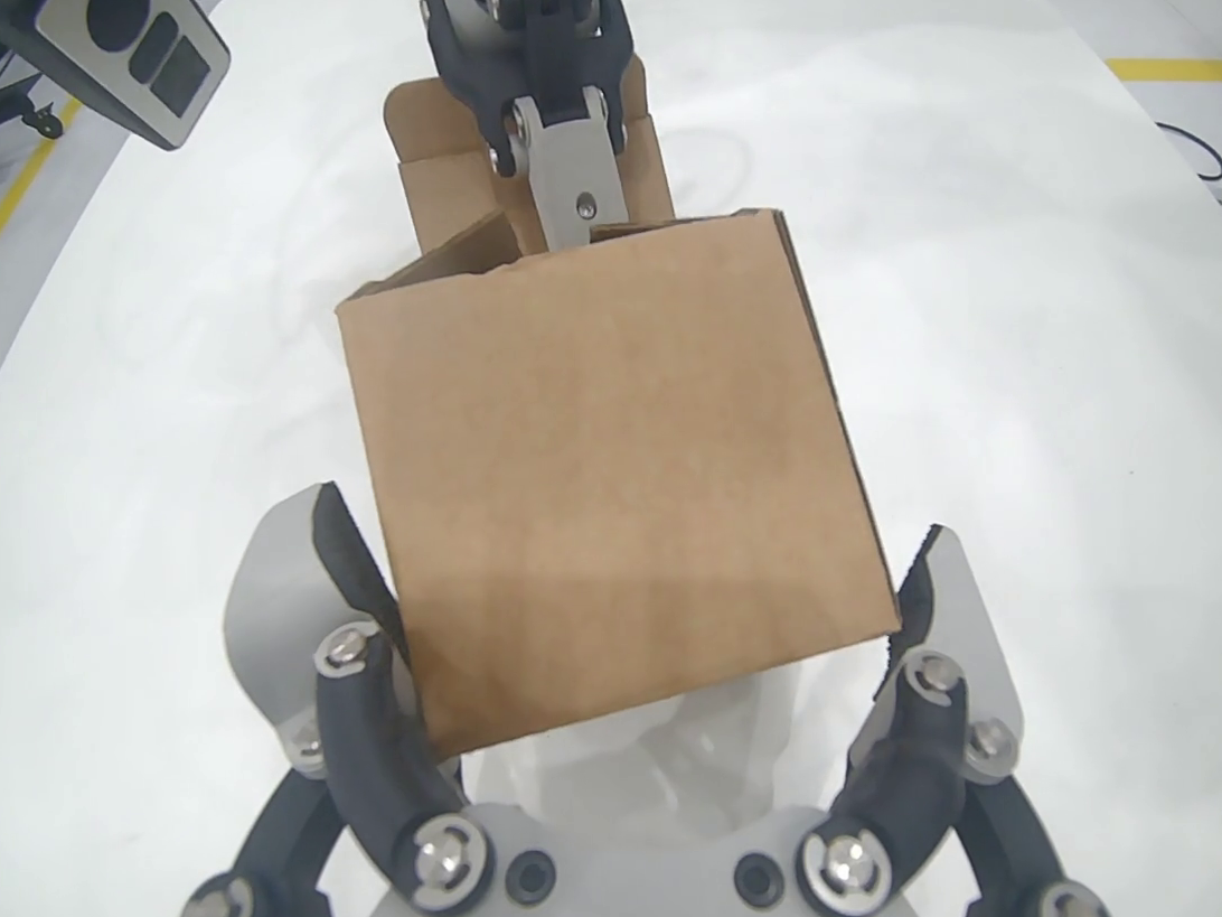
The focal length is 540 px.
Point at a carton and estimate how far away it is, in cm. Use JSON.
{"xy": [601, 461], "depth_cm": 9.3}
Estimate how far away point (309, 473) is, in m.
0.20
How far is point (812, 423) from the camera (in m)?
0.10
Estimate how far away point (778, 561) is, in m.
0.09
